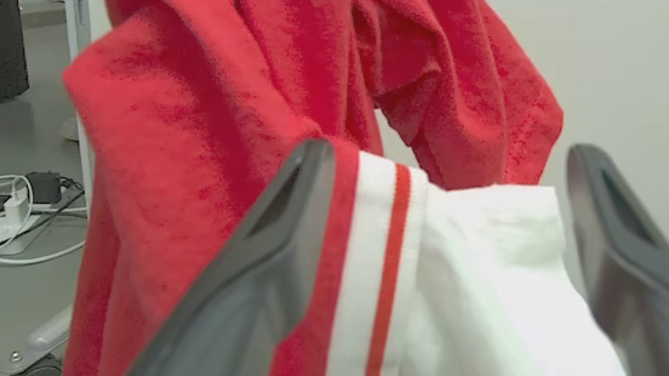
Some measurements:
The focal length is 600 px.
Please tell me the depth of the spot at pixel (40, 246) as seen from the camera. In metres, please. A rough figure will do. 1.30 m
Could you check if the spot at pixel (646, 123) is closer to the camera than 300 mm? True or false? False
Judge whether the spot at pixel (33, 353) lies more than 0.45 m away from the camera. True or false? True
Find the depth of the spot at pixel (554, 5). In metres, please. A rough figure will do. 0.59 m
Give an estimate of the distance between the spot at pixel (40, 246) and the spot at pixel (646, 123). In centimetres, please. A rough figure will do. 116 cm
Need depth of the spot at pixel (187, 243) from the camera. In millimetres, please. 124 mm
